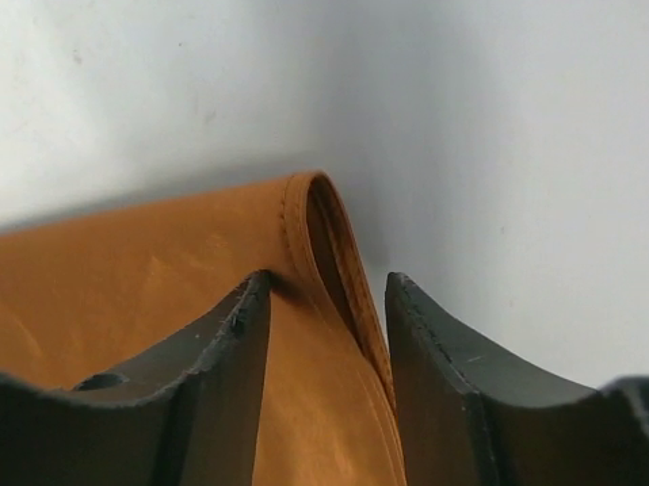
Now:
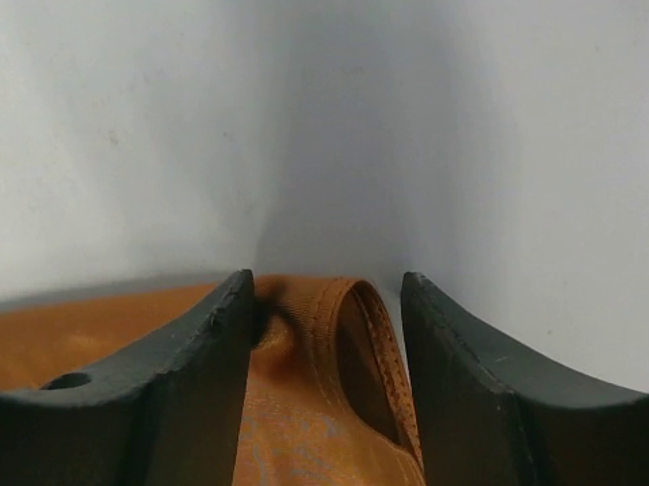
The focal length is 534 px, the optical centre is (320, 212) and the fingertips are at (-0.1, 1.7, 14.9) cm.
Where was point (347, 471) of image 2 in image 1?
[322, 391]
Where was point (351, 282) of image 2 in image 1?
[308, 177]
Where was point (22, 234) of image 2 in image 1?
out of view
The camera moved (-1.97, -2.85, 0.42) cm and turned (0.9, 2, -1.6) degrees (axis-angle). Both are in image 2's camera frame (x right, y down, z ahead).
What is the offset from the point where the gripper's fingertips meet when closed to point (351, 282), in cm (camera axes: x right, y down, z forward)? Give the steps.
Same point in image 1: (308, 177)
Lens distortion: small
Without the rotation = (308, 177) rotated by (-0.9, -2, 1.6) degrees = (290, 185)
Parallax in y = 185 - 282 = -97 px
Pixels from centre = 185 - 212 = -27 px
Depth = (focal length * move down - pixels from centre * move ahead) / parallax = (534 * (-2.85) - (-27) * 0.42) / (-97) = (-1521.9 - (-11.34)) / (-97) = -1510.56 / (-97) = 15.6 cm
Right of the camera = (x - centre x) * depth / focal length = (351 - 320) * 15.6 / 534 = 0.9 cm
Down from the camera = (y - centre y) * depth / focal length = (282 - 212) * 15.6 / 534 = 2.0 cm
Offset = (right, down, depth) - fingertips = (0.9, 2.0, 15.6) - (-0.1, 1.7, 14.9) = (1.0, 0.3, 0.7) cm
Between the fingers? yes
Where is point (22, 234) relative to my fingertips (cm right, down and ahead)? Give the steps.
Same point in image 1: out of view, so can't triangulate
Depth ~ 19.4 cm
Right of the camera = (x - centre x) * depth / focal length = (22 - 320) * 19.4 / 534 = -10.8 cm
Down from the camera = (y - centre y) * depth / focal length = (234 - 212) * 19.4 / 534 = 0.8 cm
Offset = (right, down, depth) - fingertips = (-10.8, 0.8, 19.4) - (-0.1, 1.7, 14.9) = (-10.7, -0.9, 4.5) cm
Between the fingers? no
